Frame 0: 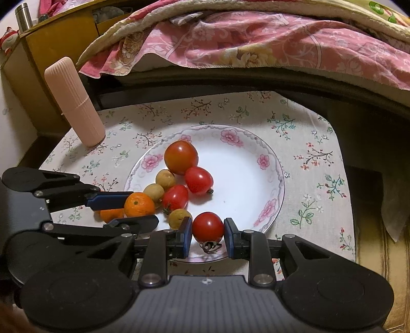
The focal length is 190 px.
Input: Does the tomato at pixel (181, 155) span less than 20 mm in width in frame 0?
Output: no
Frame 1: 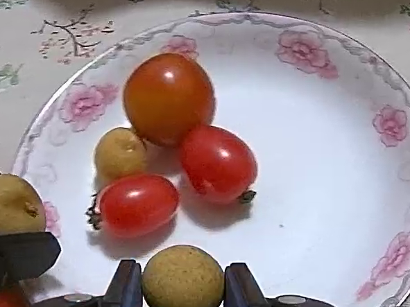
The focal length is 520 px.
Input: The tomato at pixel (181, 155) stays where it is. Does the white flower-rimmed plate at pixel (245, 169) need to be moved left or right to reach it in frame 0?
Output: left
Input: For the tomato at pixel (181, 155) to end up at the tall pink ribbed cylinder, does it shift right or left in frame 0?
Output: left
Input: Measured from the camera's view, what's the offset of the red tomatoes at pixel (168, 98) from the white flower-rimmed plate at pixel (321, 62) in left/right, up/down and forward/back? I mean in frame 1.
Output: left: 73 mm, down: 20 mm and back: 20 mm
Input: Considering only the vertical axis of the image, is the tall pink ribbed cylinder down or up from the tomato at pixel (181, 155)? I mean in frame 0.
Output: up
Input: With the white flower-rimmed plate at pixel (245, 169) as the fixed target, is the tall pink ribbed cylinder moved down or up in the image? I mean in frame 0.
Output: down
